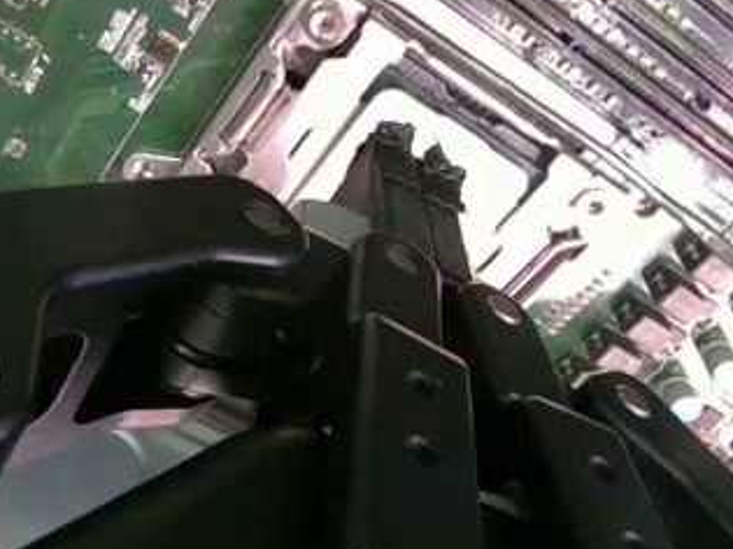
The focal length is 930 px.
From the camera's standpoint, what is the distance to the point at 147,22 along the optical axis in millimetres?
179

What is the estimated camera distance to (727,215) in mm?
207

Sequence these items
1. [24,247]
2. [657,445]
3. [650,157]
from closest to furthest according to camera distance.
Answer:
[24,247]
[657,445]
[650,157]

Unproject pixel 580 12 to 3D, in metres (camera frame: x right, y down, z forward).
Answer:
(0.041, -0.050, 0.177)

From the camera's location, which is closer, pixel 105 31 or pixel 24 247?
pixel 24 247

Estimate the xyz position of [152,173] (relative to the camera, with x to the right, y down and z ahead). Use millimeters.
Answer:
(-46, -22, 197)

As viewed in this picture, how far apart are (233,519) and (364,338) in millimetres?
27

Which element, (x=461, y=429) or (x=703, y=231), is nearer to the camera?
(x=461, y=429)

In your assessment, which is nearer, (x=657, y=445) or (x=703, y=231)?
(x=657, y=445)

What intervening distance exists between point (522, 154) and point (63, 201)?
11.7cm

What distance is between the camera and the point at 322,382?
99mm

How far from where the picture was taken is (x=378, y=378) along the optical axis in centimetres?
8.9

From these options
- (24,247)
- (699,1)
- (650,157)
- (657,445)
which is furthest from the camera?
(650,157)

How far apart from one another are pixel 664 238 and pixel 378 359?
0.443 feet

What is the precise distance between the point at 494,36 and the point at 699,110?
0.152ft

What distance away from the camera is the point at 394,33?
17.5 centimetres

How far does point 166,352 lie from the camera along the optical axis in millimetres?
107

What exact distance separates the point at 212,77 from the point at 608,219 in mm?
89

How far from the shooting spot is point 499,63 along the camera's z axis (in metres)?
0.184

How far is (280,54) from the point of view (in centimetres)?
17.8

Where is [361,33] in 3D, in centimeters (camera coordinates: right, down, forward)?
(-0.1, -4.5, 17.3)

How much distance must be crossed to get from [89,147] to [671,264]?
5.19 inches

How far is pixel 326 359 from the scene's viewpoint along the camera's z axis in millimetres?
103
